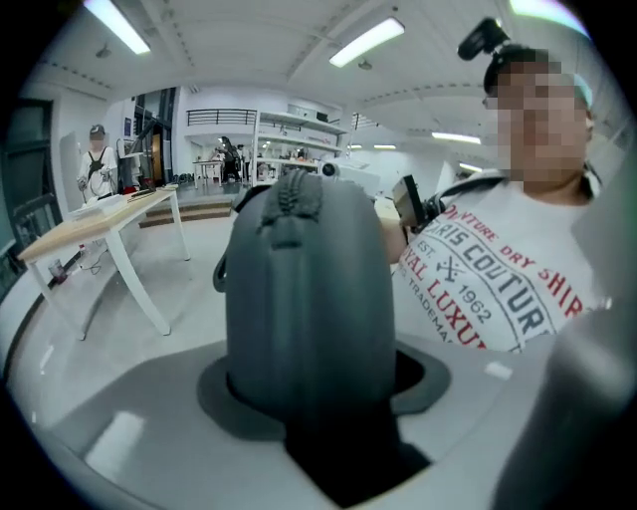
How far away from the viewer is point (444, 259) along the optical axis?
0.591ft

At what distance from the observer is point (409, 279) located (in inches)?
8.95

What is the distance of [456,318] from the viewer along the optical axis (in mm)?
139

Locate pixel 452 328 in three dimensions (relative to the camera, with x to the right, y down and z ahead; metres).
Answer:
(0.160, 0.091, 0.139)

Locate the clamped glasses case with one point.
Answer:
(304,299)

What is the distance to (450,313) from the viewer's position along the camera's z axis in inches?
5.81

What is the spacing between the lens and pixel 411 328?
0.19m

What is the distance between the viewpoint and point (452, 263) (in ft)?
0.56

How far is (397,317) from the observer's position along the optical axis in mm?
221

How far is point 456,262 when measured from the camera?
16.5 cm
